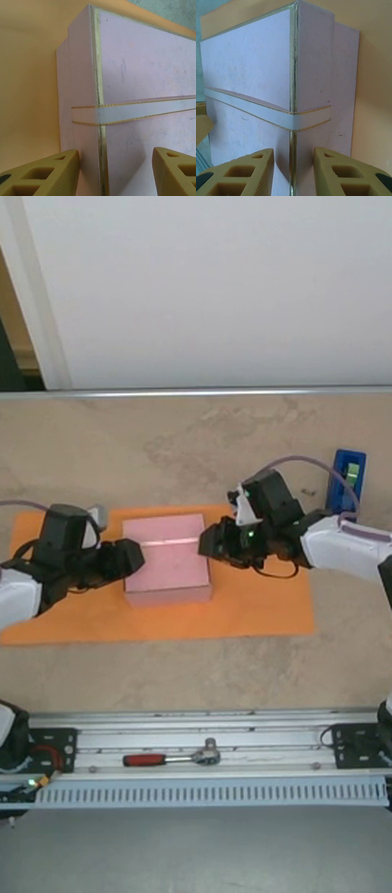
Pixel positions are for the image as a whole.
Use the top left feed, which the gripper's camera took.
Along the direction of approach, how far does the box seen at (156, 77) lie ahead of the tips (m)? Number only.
0.029

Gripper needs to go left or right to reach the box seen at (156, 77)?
right

